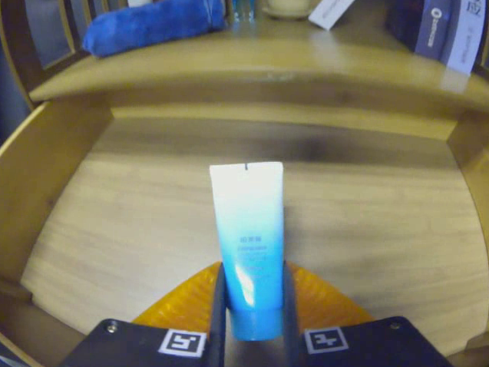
Tell me the width of the soft blue-and-white plastic squeeze tube in the real world. [mm] Roughly is fine. 32
Compare the rolled dark-blue towel with the wooden desk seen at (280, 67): which one is closer to the camera? wooden desk
